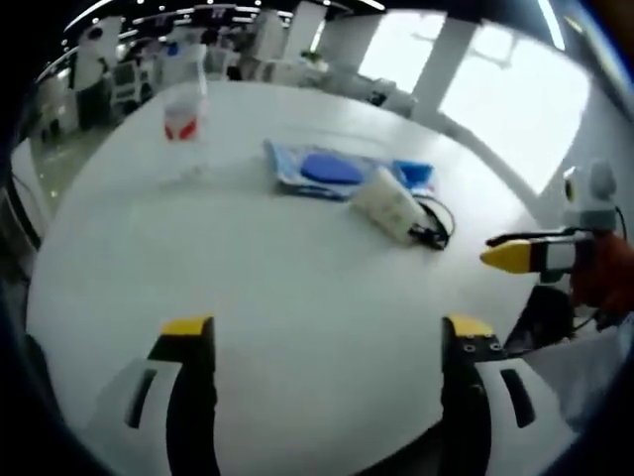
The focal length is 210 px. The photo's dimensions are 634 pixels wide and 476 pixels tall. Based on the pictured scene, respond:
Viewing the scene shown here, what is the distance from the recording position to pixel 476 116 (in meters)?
1.74

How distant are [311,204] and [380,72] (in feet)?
13.21

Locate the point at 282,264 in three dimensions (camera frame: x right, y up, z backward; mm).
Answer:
(-40, -29, -195)

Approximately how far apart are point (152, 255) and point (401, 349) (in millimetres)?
254

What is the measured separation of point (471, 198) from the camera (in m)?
0.53

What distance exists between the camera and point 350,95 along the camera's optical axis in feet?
6.57

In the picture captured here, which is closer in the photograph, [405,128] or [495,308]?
[495,308]

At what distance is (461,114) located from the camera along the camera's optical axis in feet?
6.26

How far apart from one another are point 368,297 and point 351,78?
2.64m

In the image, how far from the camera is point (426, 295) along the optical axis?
0.22 metres

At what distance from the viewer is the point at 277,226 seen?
22.4 cm

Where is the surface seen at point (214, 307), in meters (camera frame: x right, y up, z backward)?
(-0.090, -0.060, -0.145)

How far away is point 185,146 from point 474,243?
0.50 metres

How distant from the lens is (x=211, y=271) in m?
0.17

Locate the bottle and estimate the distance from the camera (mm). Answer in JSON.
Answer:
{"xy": [182, 110], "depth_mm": 155}

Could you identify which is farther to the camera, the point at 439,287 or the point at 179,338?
the point at 439,287

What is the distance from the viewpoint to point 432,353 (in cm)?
17.1

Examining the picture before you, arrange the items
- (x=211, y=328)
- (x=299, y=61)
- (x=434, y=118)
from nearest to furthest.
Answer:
1. (x=211, y=328)
2. (x=434, y=118)
3. (x=299, y=61)
